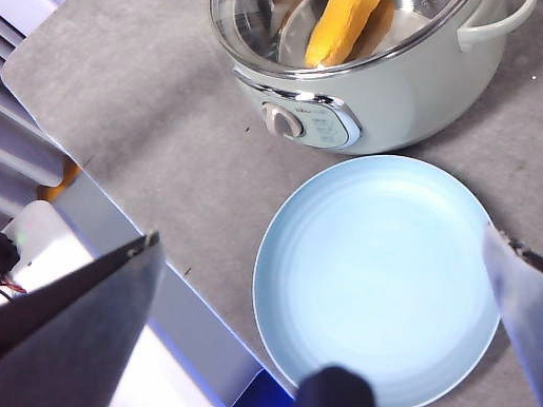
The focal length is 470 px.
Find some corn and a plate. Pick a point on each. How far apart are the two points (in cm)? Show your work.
Corn: at (347, 12), depth ≈ 42.2 cm
Plate: at (376, 274), depth ≈ 38.9 cm
Gap across the image ≈ 22.6 cm
Depth gap = 42.2 - 38.9 = 3.3 cm
Distance = sqrt(gap across the image^2 + depth gap^2) = sqrt(22.6^2 + 3.3^2) = 22.8 cm
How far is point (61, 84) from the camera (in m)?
0.68
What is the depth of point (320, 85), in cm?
34.7
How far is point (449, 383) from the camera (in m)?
0.32
